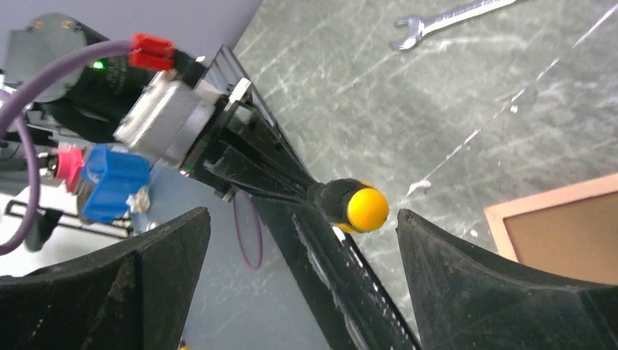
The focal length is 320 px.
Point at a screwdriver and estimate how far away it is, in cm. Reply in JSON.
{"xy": [353, 204], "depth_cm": 15.6}
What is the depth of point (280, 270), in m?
0.527
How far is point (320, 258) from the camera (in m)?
0.482
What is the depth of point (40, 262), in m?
2.278
